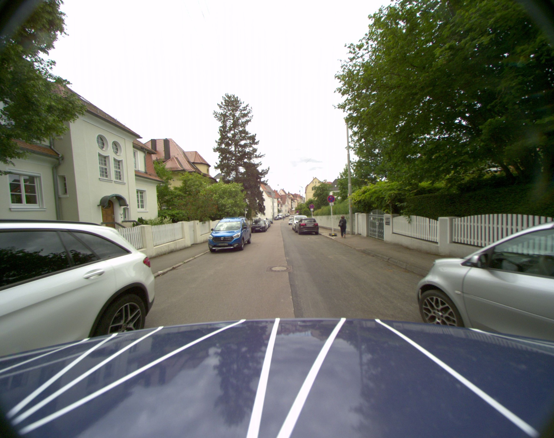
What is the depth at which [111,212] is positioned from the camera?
12.7 metres

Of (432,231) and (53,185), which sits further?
(53,185)

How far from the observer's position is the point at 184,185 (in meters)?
22.8

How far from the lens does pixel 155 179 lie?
707 inches

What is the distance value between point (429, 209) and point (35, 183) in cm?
1817

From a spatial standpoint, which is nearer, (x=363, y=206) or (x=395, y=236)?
(x=395, y=236)

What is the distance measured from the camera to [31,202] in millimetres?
11536

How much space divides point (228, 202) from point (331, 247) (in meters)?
12.1

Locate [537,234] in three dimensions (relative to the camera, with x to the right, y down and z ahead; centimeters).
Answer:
(579, 29, 435)

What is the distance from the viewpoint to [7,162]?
244 inches

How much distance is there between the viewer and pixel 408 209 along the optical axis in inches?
344

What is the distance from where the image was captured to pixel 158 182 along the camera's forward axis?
18.2 m

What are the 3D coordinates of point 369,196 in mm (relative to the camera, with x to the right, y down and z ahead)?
(5145, -1374, 10967)

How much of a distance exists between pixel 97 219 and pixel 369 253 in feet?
49.7

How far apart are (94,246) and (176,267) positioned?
543 centimetres

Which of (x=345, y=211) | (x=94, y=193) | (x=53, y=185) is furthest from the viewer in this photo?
(x=345, y=211)

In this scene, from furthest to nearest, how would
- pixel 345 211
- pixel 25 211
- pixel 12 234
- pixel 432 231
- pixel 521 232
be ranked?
1. pixel 345 211
2. pixel 25 211
3. pixel 12 234
4. pixel 432 231
5. pixel 521 232

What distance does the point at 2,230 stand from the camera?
7.68 metres

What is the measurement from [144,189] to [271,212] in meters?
63.6

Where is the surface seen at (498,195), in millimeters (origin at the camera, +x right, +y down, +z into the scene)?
(6969, -822, 6138)

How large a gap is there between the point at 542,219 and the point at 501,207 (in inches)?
34.5

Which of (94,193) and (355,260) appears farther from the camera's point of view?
(94,193)

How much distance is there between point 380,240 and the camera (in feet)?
38.4
